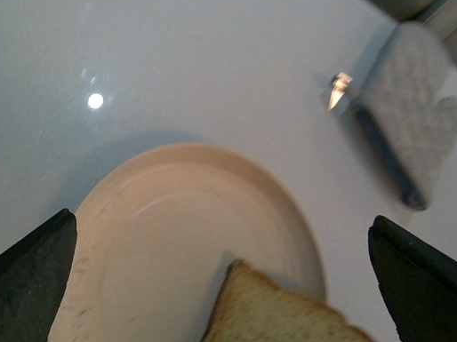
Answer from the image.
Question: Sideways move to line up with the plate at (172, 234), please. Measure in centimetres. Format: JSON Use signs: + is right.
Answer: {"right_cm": -2.2}

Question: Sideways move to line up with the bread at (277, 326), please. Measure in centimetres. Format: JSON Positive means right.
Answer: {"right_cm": 5.6}

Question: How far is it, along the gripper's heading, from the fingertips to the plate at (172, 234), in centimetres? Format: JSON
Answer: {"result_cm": 13.8}

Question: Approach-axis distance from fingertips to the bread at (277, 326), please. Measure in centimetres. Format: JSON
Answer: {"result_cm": 8.0}

